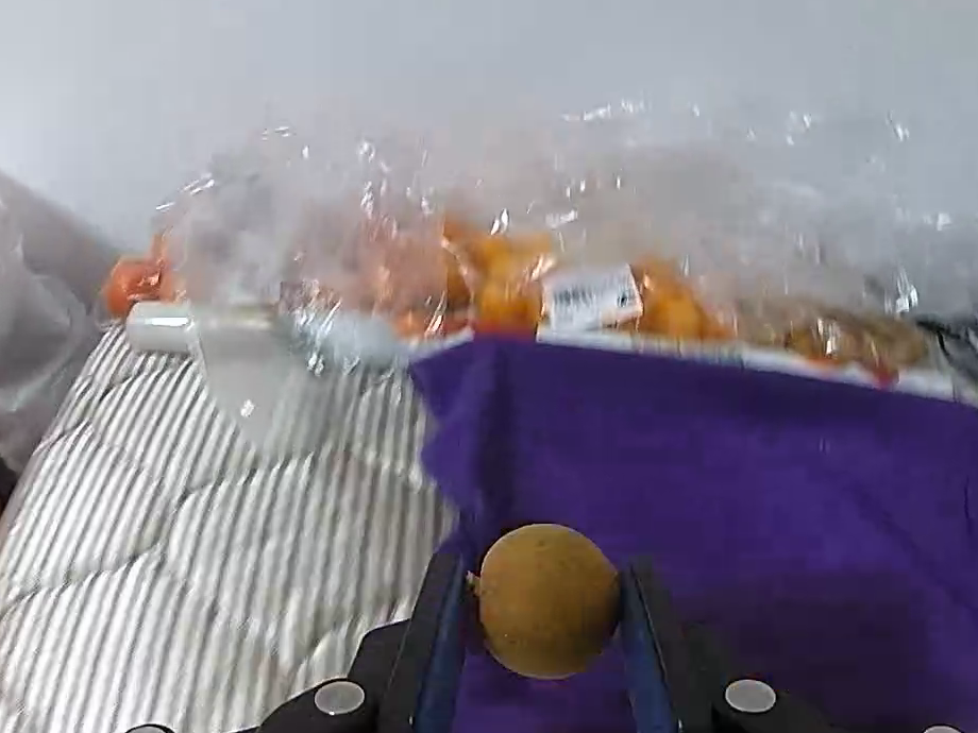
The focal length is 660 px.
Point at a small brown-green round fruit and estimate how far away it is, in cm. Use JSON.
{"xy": [549, 587], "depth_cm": 10.9}
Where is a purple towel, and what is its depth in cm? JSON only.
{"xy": [867, 549], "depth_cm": 30.5}
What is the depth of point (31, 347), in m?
0.385
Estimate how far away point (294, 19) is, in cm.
36.0
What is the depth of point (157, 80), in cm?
37.0
